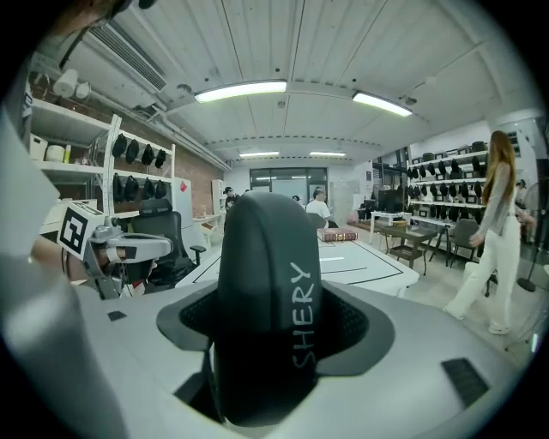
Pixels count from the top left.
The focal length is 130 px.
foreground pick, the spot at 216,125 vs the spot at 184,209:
the spot at 184,209
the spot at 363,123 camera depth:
2.34 metres
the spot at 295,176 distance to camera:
4.91 metres
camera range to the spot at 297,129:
2.95 metres
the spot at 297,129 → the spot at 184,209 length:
3.19 metres
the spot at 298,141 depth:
3.36 metres
